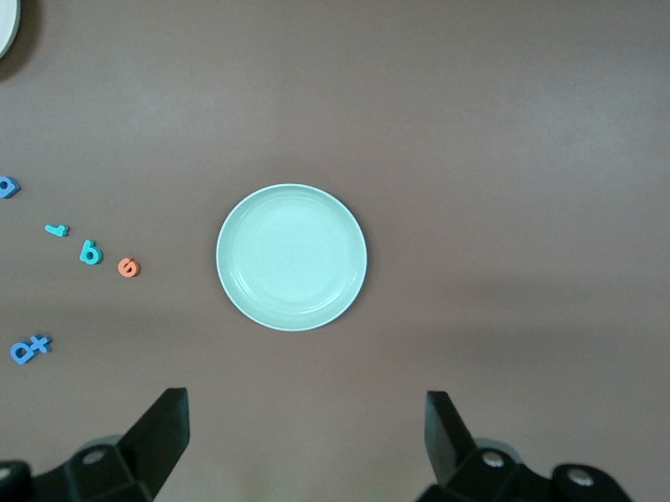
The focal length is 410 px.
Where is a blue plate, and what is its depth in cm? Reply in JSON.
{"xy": [291, 255], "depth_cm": 55.2}
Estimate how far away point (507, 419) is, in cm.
59.1
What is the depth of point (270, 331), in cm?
57.8
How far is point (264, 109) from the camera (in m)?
0.524
